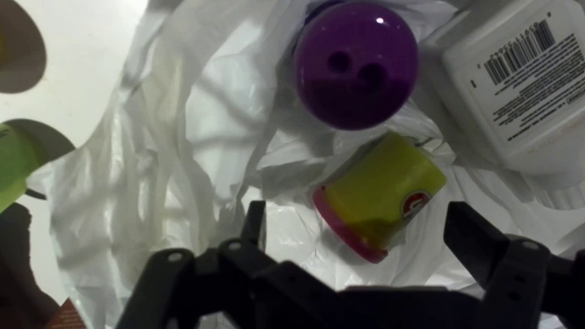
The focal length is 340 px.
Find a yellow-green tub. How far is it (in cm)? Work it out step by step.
Position in the image: (381, 192)
Endpoints: (338, 235), (422, 151)
Size in the image = sqrt((422 - 338)^2 + (235 - 151)^2) = 119 px
Real size: about 5.6 cm
Distance = focal length * real size / size in the image = 340 * 5.6 / 119 = 16.0 cm
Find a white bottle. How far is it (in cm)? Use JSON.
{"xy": [525, 92], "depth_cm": 14.3}
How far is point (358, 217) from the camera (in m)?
0.16
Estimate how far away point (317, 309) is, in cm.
8.0
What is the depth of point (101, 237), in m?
0.13
